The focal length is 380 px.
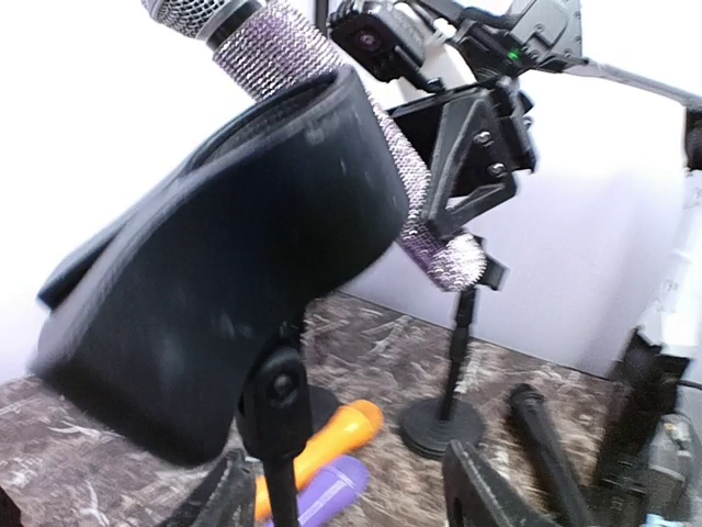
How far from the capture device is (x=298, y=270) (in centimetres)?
8.0

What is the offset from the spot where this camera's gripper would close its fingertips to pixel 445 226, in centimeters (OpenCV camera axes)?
(4.8, -7.3, 8.5)

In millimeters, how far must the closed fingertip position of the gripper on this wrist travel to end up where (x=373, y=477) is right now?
318

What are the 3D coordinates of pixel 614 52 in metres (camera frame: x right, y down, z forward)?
(0.222, -0.173, 0.215)

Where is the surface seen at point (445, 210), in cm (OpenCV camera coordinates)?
(5.0, -2.6, 17.6)

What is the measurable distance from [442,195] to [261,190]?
0.399ft

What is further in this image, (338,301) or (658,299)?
(338,301)

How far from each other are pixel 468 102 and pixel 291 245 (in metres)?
0.154

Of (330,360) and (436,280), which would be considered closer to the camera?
(436,280)

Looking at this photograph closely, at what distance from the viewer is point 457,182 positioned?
0.213m

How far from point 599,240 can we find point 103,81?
88.5cm

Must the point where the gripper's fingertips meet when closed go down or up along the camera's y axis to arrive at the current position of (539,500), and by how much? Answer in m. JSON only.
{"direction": "down", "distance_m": 0.191}

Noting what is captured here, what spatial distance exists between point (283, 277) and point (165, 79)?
69.1 centimetres

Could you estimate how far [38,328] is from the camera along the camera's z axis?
1.632 feet

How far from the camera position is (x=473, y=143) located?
19.0 cm

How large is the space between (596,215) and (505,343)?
30.4 cm

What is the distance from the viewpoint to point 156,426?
62 millimetres

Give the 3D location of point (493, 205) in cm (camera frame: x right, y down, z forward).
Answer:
(8.4, -3.3, 19.7)

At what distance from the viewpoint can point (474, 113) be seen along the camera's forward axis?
0.585ft

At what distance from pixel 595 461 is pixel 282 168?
1.593 ft

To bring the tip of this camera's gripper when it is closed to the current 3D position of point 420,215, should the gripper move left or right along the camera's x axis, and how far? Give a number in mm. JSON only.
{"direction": "right", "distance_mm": 35}

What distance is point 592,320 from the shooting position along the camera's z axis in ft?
1.835

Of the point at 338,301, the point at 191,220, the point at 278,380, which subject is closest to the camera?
the point at 191,220

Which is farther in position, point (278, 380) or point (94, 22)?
point (94, 22)

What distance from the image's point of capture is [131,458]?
1.153 ft

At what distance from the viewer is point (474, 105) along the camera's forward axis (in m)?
0.179

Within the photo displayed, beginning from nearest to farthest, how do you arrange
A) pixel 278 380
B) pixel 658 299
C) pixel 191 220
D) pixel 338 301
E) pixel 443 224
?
1. pixel 191 220
2. pixel 278 380
3. pixel 443 224
4. pixel 658 299
5. pixel 338 301
